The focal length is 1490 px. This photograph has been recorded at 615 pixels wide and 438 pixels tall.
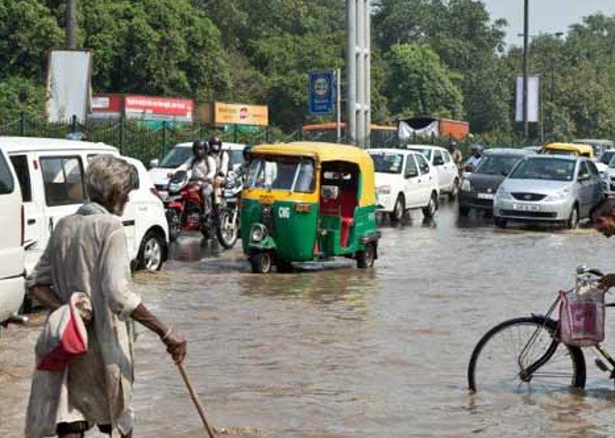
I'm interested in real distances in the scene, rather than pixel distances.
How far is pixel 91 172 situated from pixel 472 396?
4.56 m

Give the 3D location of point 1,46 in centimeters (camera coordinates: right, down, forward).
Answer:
(-1250, -706, 6133)

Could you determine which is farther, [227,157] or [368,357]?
[227,157]

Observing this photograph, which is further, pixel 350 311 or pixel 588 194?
pixel 588 194

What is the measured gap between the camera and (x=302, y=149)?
19.4 meters

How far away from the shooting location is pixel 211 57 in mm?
74689

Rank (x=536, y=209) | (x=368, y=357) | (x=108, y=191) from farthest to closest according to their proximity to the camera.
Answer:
(x=536, y=209), (x=368, y=357), (x=108, y=191)

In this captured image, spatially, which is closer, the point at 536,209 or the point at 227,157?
the point at 227,157

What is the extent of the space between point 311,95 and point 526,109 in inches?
932

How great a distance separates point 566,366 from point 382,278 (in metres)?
9.12

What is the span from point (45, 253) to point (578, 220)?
78.8 ft

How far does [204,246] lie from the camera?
2354cm

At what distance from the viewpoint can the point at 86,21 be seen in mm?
64675

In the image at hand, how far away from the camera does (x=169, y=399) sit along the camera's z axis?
10.5m

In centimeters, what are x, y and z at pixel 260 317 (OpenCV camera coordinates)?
(-49, 102, 1534)

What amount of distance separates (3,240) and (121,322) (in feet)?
13.1

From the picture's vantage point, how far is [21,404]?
10220mm

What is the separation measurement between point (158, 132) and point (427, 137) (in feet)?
81.0

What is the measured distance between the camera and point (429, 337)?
1399 centimetres

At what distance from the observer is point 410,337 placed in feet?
45.8

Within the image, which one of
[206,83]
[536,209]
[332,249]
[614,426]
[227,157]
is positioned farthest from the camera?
[206,83]

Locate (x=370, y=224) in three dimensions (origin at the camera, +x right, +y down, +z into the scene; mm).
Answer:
(887, 74, 20876)

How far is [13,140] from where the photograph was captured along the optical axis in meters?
15.4
